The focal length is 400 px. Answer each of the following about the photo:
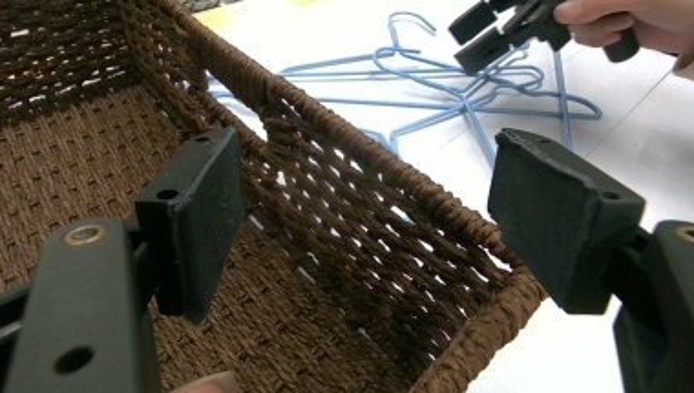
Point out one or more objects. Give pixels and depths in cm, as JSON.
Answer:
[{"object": "basket", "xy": [338, 163], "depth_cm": 17.9}]

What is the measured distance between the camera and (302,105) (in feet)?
0.598

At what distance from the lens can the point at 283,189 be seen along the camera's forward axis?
22.4 centimetres

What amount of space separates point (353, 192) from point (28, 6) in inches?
11.75

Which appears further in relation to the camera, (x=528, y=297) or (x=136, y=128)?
(x=136, y=128)

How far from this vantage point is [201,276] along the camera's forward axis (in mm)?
84

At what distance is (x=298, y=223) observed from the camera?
22.4 cm

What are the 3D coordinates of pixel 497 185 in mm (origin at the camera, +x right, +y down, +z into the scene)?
(40, -3, 106)

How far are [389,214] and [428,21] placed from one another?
1.432 ft

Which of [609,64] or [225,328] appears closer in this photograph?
[225,328]

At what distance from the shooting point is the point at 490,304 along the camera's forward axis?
0.379 ft

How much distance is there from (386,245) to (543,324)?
0.432 ft

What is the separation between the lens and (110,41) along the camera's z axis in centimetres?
34.0

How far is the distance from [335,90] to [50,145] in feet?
0.804

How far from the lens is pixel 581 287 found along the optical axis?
80 millimetres

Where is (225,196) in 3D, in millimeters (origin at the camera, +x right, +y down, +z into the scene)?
(-30, 0, 97)

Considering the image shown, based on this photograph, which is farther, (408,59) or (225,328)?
(408,59)

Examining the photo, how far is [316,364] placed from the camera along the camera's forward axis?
0.688ft
